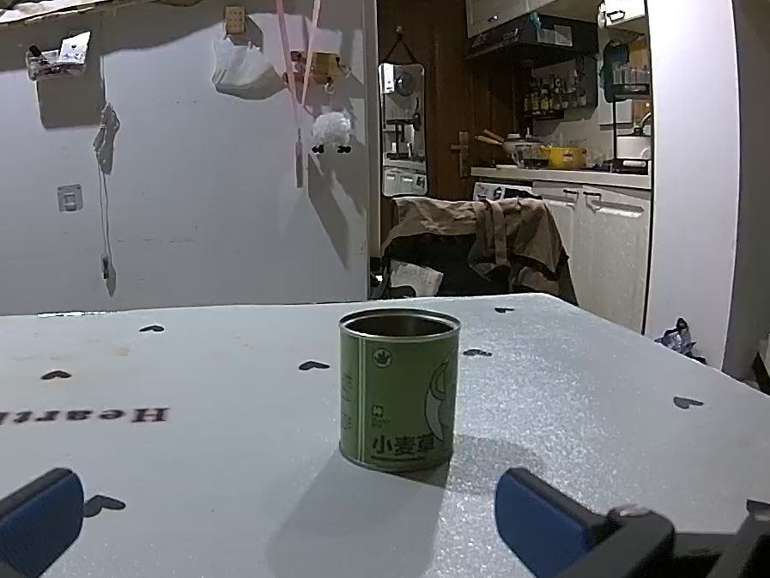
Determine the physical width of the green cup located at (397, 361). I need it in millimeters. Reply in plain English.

The physical width of the green cup located at (397, 361) comes out to 66 millimeters.

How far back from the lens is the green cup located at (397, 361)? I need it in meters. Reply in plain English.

The green cup located at (397, 361) lies at roughly 0.343 meters from the camera.

